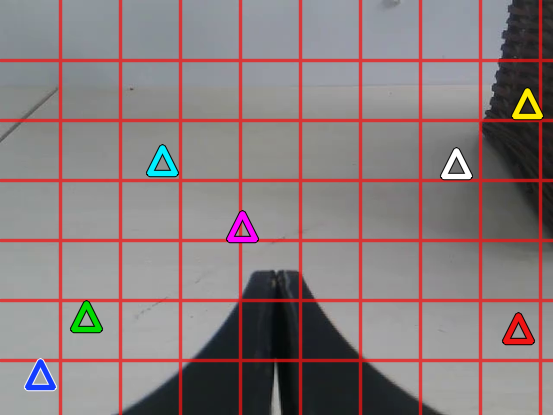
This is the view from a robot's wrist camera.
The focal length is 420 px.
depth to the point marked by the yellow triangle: 44.5 cm.
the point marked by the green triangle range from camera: 32.6 cm.
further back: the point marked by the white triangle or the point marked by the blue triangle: The point marked by the white triangle.
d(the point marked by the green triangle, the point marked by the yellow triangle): 46.1 cm.
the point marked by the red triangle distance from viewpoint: 31.2 cm.
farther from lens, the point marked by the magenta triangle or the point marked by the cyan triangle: The point marked by the cyan triangle.
